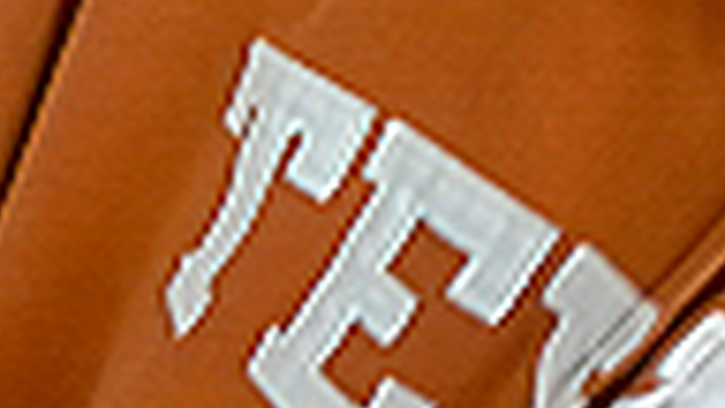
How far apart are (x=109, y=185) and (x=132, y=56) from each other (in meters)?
0.044

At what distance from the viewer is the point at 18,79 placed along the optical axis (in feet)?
0.824

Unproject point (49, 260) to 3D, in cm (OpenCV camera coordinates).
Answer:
(-10.9, 2.0, 24.5)

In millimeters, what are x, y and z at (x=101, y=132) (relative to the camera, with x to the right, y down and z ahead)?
(-87, -24, 233)

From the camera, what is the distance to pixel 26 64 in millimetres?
249

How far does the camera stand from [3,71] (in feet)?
0.821

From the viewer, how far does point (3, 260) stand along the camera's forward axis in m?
0.252

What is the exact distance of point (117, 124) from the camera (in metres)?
0.231

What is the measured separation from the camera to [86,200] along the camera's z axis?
23.8cm

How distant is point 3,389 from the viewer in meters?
0.259

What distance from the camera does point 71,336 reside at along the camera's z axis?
25.0 centimetres

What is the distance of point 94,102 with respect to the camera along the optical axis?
0.762 ft

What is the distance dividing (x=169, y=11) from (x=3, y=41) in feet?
0.236

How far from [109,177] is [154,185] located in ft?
0.053

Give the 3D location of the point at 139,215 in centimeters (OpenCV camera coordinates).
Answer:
(-7.5, 0.4, 23.6)
